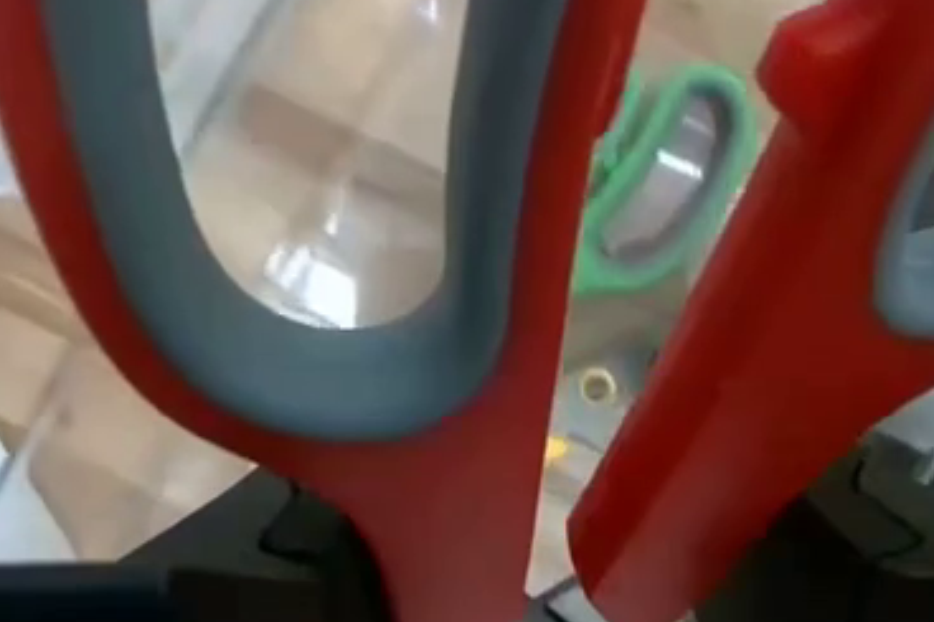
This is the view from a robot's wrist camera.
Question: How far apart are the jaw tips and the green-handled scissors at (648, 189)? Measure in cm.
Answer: Approx. 15.7 cm

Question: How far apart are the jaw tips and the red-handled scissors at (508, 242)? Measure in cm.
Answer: Approx. 5.8 cm

